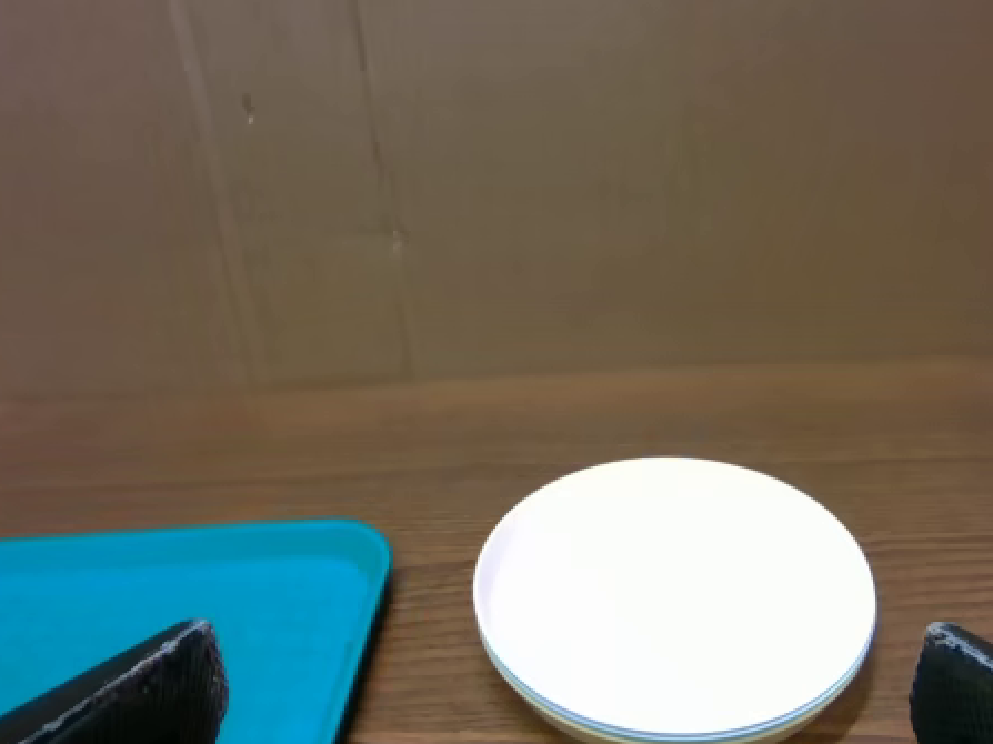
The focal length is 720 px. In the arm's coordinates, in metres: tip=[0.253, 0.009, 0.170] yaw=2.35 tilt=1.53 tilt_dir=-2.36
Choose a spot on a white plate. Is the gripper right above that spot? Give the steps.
White plate: at (676, 598)
Where the gripper would land: below the image
Offset right in the image ≈ 0.042 m
Offset up in the image ≈ 0.203 m
Image right, in the arm's axes = (cos(yaw), sin(yaw)) = (cos(2.35), sin(2.35)) = (-0.703, 0.711)
Image up, in the arm's axes = (-sin(yaw), cos(yaw)) = (-0.711, -0.703)
Move = offset right × image right + offset up × image up = 0.042 × (-0.703, 0.711) + 0.203 × (-0.711, -0.703) = (-0.174, -0.113) m
New position = tip + move = (0.253, 0.009) + (-0.174, -0.113) = (0.079, -0.104) m
Distance to move = √((-0.174)² + (-0.113)²) = 0.207 m
Lined up (within 0.02 m)? 0.207 ≥ 0.02, so no
